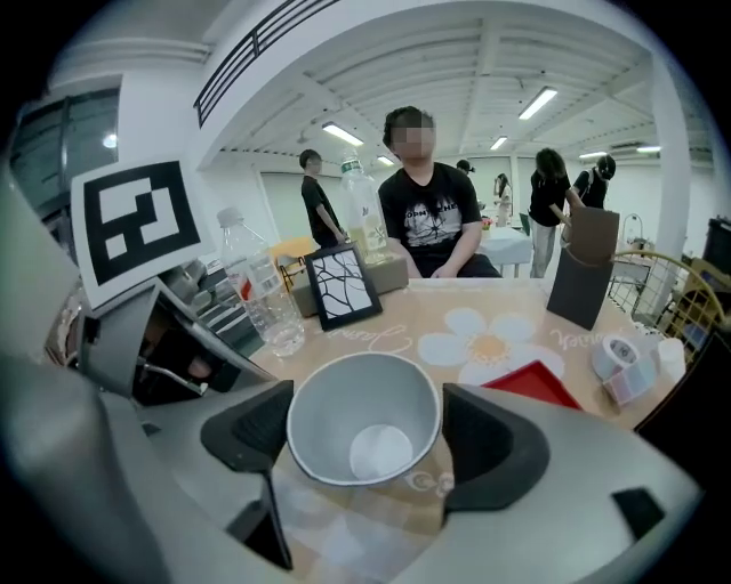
### How far does the camera sit from pixel (444, 188)? [centimetres] No need to be exact.
62

### How far does the camera sit from pixel (512, 317)? [centimetres] No need to be exact.
21

### How far does the camera sit from pixel (484, 171)? [centimetres] No need to be exact.
378

### How far does the camera sit from pixel (274, 335)? [centimetres] No need to be exact.
23

### How far does the camera sit from pixel (512, 387)? [centimetres] No need to be exact.
12

### How far does the camera sit from pixel (464, 276)? [centimetres] No need to be exact.
60

### how far away is pixel (330, 386) from the camera in this shot
[centimetres] No need to be exact.
10

